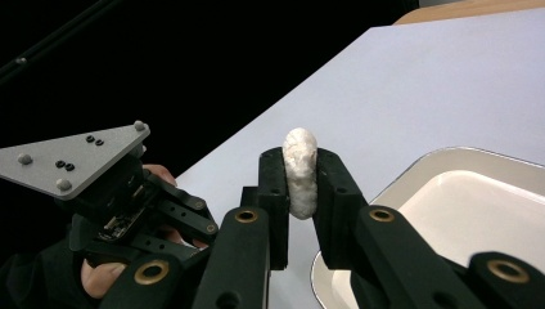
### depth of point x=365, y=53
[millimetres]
472 millimetres

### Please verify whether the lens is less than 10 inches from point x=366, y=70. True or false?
False

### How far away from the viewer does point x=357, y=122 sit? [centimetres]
33.2 centimetres

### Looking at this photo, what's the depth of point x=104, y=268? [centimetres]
17.7 centimetres

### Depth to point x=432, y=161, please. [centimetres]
21.1 centimetres

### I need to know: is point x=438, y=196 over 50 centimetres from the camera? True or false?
False

